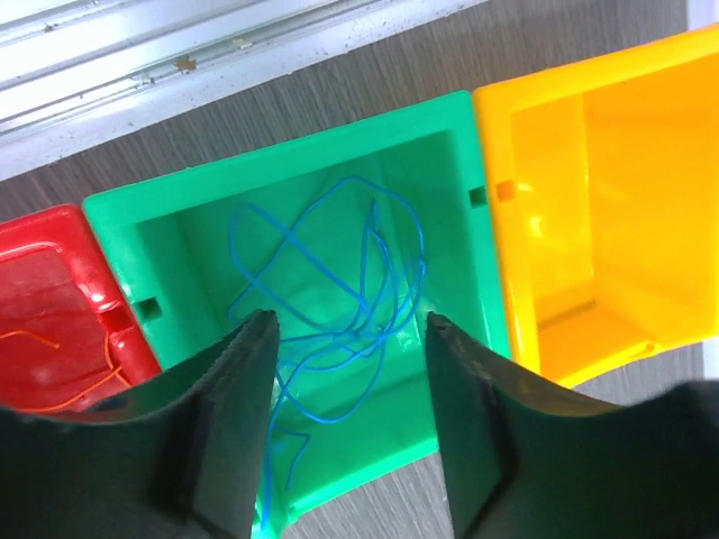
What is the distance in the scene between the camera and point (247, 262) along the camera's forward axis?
0.211 m

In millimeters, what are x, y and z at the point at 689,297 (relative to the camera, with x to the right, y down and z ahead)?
(164, 13, 218)

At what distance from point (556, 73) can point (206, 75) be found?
15.0 centimetres

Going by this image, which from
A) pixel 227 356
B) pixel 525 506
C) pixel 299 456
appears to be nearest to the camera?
pixel 525 506

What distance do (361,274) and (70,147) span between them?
14.3 centimetres

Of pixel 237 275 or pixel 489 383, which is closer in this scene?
pixel 489 383

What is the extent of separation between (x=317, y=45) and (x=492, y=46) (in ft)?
0.288

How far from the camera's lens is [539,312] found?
0.894 feet

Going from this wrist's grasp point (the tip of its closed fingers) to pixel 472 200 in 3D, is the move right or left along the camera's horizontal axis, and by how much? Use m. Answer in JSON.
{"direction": "right", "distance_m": 0.043}

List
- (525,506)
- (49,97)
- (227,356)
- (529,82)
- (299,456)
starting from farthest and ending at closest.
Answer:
1. (299,456)
2. (49,97)
3. (529,82)
4. (227,356)
5. (525,506)

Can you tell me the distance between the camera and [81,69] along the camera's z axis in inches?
7.55

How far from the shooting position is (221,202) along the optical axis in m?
0.200

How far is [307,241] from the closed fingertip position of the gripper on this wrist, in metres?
0.079

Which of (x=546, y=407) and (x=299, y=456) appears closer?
(x=546, y=407)

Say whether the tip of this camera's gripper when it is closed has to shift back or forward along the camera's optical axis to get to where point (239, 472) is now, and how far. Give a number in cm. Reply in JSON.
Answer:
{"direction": "back", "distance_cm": 4.8}

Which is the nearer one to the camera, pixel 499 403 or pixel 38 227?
pixel 499 403

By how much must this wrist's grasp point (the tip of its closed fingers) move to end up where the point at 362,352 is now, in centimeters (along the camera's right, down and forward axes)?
(0.4, 2.6, 9.5)

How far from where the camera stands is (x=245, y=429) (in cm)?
10.7

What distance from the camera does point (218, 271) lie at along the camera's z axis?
8.19 inches

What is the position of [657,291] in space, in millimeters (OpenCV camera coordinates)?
(159, 10, 234)

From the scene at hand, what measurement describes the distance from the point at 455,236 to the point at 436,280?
0.121 feet

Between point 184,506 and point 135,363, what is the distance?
75 millimetres

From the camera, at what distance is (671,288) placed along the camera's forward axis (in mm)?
225

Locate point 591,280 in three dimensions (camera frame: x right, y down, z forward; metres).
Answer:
(0.145, 0.005, 0.275)

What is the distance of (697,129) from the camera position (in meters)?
0.187

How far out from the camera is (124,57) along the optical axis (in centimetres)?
19.5

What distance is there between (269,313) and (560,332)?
0.641ft
